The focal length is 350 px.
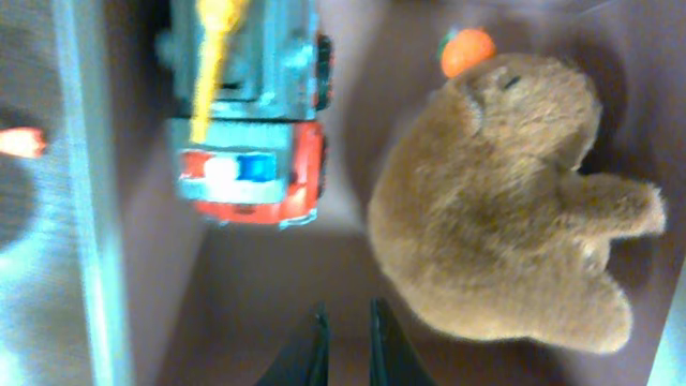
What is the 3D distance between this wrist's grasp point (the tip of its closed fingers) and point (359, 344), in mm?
129

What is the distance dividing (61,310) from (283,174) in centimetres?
18.5

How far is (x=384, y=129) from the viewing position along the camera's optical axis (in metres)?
0.19

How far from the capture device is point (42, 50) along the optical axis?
178mm

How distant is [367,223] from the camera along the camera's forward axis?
0.20 metres

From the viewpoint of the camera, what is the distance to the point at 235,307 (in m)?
0.21

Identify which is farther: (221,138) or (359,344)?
(359,344)

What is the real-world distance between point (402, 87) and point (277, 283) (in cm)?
13.1

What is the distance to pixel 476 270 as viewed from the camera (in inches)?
4.75

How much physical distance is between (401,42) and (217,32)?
0.326 feet

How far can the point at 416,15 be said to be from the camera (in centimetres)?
17.6

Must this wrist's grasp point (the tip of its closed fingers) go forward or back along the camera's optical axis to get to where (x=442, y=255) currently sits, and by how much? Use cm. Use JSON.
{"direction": "forward", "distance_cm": 2.6}

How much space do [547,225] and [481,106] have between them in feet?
0.16

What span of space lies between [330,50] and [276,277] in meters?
0.13

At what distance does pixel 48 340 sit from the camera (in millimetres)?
212

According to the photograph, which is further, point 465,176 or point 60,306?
point 60,306

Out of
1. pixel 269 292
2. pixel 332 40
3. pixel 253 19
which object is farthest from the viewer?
pixel 269 292

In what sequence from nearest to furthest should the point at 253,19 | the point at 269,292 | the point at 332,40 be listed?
the point at 253,19
the point at 332,40
the point at 269,292

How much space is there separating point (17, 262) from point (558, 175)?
28.1 cm

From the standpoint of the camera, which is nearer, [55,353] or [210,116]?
[210,116]

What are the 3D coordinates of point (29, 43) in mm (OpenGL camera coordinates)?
(-159, 76, -177)

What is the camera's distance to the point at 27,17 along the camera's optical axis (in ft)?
0.57

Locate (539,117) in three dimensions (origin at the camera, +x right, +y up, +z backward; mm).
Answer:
(73, 27, -126)

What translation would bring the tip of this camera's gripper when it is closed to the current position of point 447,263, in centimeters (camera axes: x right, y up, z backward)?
(3.8, 1.0, -2.6)

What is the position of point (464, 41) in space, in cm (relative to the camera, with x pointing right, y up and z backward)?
(6.0, 7.2, -16.6)

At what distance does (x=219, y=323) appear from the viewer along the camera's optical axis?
0.21 meters

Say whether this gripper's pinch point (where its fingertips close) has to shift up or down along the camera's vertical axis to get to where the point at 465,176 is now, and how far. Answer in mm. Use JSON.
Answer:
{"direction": "up", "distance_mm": 40}
